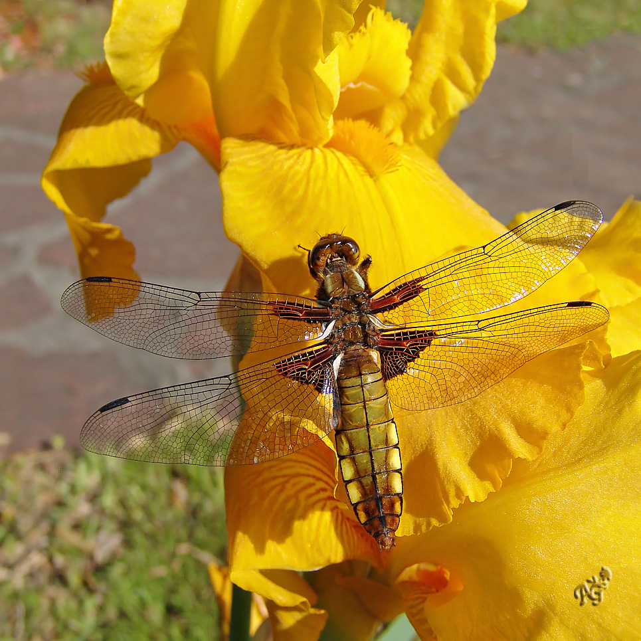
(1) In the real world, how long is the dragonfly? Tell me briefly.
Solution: Around 7.3 cm, longest side.
